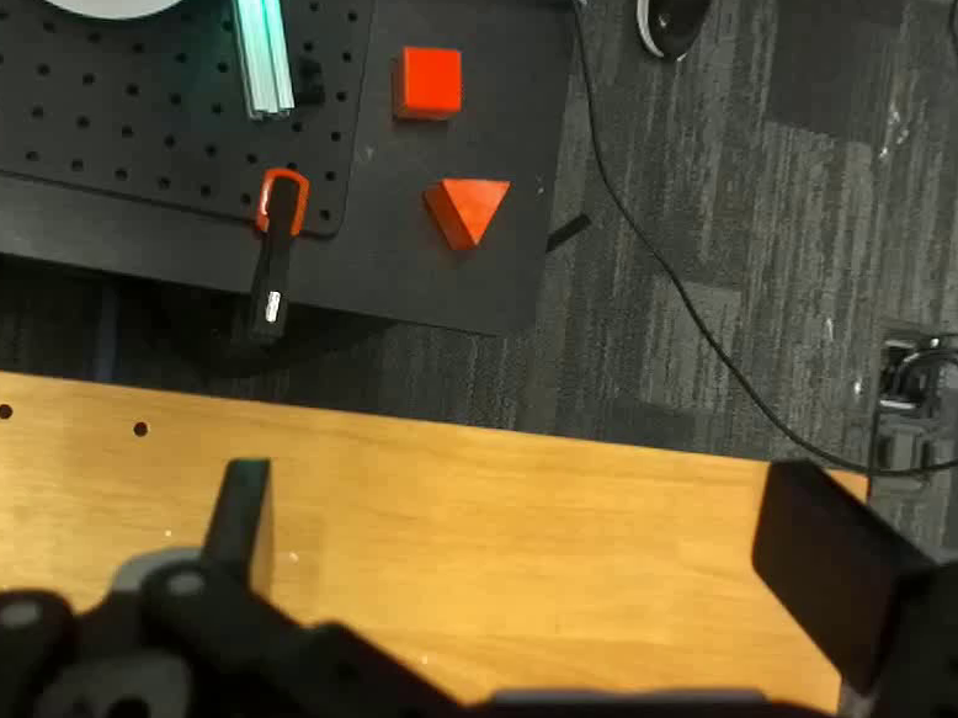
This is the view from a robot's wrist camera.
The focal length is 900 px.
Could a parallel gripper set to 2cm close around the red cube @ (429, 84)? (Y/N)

N

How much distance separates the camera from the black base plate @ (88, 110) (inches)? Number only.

20.9

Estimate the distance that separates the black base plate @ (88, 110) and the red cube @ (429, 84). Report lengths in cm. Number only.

20.9

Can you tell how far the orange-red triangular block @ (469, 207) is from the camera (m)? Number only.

0.567

